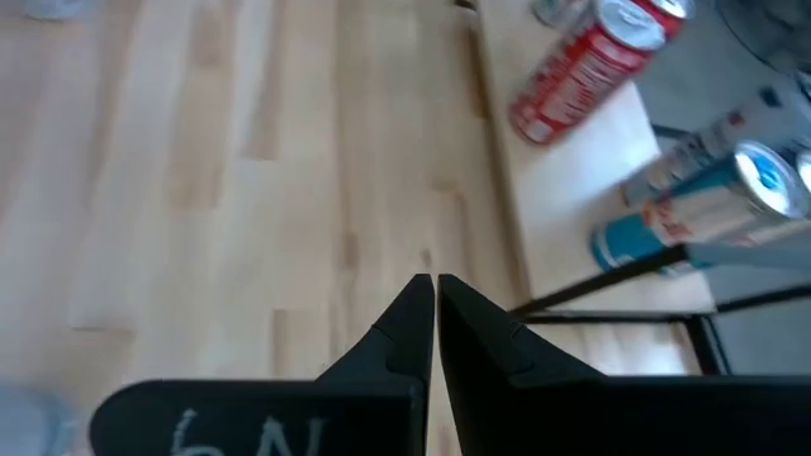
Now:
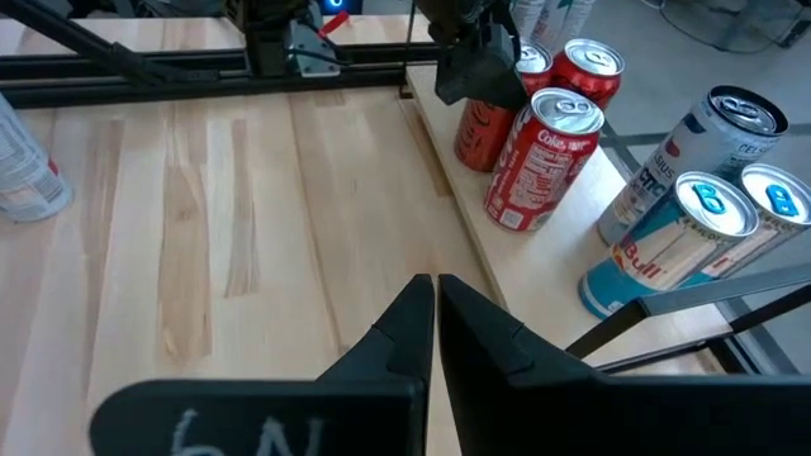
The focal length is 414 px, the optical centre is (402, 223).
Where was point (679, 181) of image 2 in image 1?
[739, 149]
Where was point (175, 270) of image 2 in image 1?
[192, 115]
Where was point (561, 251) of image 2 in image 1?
[583, 199]
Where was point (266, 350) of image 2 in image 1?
[274, 218]
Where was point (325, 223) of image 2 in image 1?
[354, 110]
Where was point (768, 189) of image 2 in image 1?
out of view
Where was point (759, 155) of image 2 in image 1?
out of view
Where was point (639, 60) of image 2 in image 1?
[684, 49]
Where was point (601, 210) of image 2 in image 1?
[629, 171]
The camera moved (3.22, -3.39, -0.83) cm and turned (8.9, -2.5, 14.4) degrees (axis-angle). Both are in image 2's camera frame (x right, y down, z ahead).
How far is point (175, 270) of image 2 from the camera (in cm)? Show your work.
Match in image 1: (192, 115)
Lens distortion: small
Corrected for the turn = (192, 115) rotated by (-8.9, 2.5, -14.4) degrees = (206, 233)
Disparity in y = 233 - 270 = -37 px
Pixels from centre = 233 - 223 = 10 px
Depth = (focal length * move down - pixels from centre * move ahead) / disparity = (414 * (-3.39) - 10 * (-0.83)) / (-37) = (-1403.46 - (-8.3)) / (-37) = -1395.16 / (-37) = 37.7 cm
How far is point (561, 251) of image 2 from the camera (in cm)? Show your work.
Match in image 1: (583, 199)
Lens distortion: small
Corrected for the turn = (583, 199) rotated by (-8.9, 2.5, -14.4) degrees = (600, 216)
Disparity in x = 600 - 561 = 39 px
Pixels from centre = 600 - 402 = 198 px
Depth = (focal length * move right - pixels from centre * move ahead) / disparity = (414 * 3.22 - 198 * (-0.83)) / 39 = (1333.08 - (-164.34)) / 39 = 1497.42 / 39 = 38.4 cm
